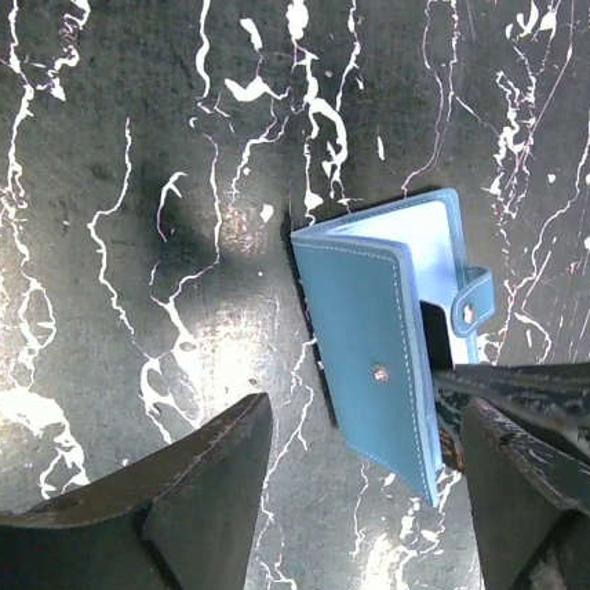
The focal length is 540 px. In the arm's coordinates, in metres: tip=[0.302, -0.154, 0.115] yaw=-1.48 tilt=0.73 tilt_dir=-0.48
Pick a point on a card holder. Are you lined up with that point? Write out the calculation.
Card holder: pixel (372, 262)
Where the gripper would land, going straight down: (263, 320)
Offset right in the image ≈ 0.025 m
Offset up in the image ≈ 0.033 m
Image right, in the arm's axes = (cos(yaw), sin(yaw)) = (cos(-1.48), sin(-1.48)) = (0.091, -0.996)
Image up, in the arm's axes = (-sin(yaw), cos(yaw)) = (0.996, 0.091)
Move = offset right × image right + offset up × image up = 0.025 × (0.091, -0.996) + 0.033 × (0.996, 0.091) = (0.035, -0.022) m
Target = tip + move = (0.302, -0.154) + (0.035, -0.022) = (0.337, -0.176) m
Distance to move = √(0.035² + (-0.022)²) = 0.041 m
Lined up (within 0.02 m)? 0.041 ≥ 0.02, so no
